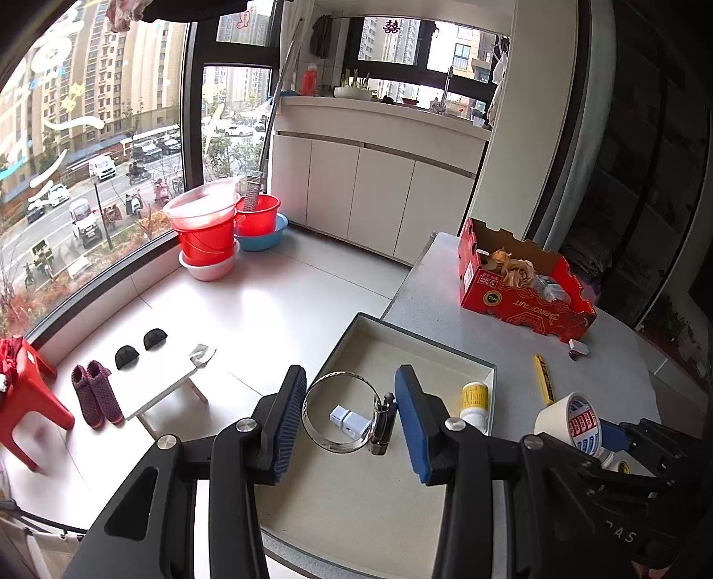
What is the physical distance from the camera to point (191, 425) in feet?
2.350

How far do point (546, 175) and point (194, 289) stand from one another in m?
1.615

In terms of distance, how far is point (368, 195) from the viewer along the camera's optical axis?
1313mm

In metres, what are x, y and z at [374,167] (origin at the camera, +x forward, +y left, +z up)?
(1.210, -0.120, 0.663)

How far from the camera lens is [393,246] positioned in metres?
1.425

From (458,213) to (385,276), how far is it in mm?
507

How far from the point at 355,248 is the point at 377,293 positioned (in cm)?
40.8

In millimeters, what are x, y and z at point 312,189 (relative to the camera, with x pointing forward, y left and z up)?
(1447, 213, 650)

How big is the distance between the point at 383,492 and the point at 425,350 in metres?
0.194

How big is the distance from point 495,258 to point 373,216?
897 millimetres

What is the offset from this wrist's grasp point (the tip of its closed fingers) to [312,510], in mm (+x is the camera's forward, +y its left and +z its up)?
(71, 34, -158)

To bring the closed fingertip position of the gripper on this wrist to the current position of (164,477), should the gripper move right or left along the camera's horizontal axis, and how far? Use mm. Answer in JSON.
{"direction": "left", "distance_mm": 48}

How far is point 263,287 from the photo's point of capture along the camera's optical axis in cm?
125.4

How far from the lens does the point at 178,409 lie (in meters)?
0.741

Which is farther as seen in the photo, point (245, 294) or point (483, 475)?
point (245, 294)

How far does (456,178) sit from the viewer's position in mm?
1055

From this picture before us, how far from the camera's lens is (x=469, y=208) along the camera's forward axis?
1007 mm

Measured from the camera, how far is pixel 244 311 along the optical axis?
1.126 meters

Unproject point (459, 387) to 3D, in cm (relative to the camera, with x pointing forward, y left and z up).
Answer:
(33.4, -14.6, -11.1)

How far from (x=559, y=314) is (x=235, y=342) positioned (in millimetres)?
1037

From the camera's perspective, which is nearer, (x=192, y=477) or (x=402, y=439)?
(x=192, y=477)

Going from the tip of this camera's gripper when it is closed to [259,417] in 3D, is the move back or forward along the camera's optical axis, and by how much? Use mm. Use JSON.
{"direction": "back", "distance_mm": 49}

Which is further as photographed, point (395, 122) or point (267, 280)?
point (267, 280)

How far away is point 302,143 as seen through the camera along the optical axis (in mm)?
1296

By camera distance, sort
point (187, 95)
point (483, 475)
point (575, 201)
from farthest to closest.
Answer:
1. point (187, 95)
2. point (575, 201)
3. point (483, 475)

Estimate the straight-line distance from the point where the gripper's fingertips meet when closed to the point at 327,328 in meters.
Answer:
0.992

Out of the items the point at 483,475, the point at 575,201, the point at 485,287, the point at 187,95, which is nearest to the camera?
the point at 483,475
